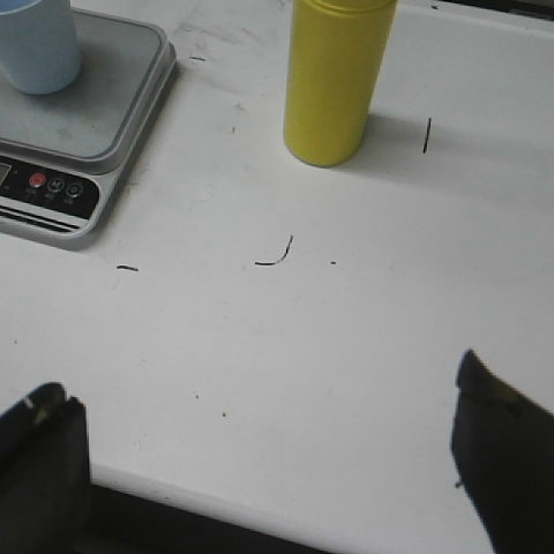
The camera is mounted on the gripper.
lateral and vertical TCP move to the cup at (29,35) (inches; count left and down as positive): (+6.0, -3.1)
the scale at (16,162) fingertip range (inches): 14.5
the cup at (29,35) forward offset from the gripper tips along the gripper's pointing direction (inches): 11.9
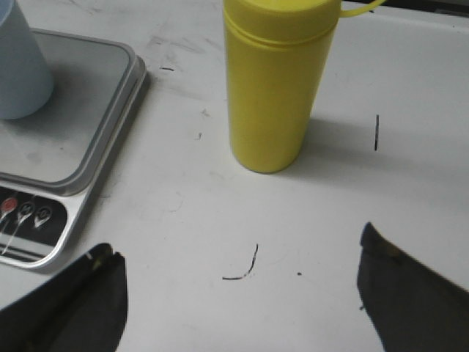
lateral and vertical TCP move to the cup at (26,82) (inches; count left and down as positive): (+6.1, -1.4)
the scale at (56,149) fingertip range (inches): 8.5
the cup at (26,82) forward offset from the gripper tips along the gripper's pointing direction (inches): 6.8
